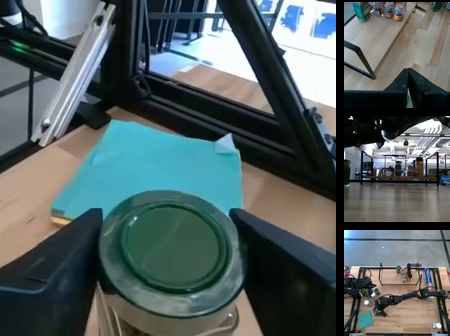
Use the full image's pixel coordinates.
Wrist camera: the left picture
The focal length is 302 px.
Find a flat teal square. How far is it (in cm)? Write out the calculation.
Location: (152, 174)
Opposite edges: (75, 171), (240, 163)
Size in pixels = sqrt((240 - 75)**2 + (171 - 163)**2) = 165 px
Physical size ~ 13.9 cm
Depth = focal length * physical size / size in pixels = 302 * 13.9 / 165 = 25.4 cm
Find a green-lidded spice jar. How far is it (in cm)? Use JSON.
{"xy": [171, 247], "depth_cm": 8.5}
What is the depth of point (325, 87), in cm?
220.2
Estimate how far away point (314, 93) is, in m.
2.106
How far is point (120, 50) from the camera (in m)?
0.311
